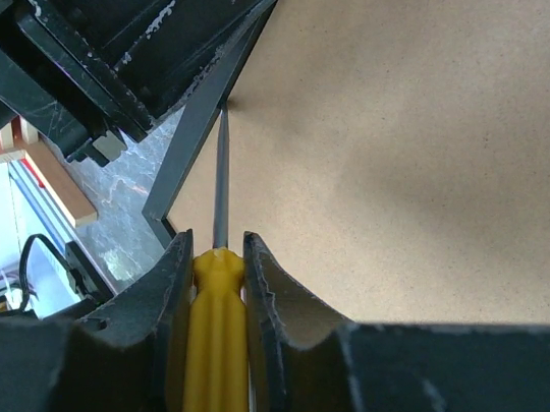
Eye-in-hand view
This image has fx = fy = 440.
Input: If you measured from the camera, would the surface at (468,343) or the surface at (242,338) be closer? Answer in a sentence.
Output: Between the surface at (242,338) and the surface at (468,343), the nearer to the camera turns out to be the surface at (468,343).
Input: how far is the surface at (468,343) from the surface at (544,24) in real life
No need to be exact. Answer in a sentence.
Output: The real-world distance between the surface at (544,24) and the surface at (468,343) is approximately 111 mm.
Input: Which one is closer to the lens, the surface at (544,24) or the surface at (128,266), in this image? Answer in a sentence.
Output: Measured from the camera, the closer of the surface at (544,24) and the surface at (128,266) is the surface at (544,24).
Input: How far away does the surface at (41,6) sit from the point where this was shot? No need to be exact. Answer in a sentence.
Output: Judging by eye, the surface at (41,6) is 101 mm from the camera.
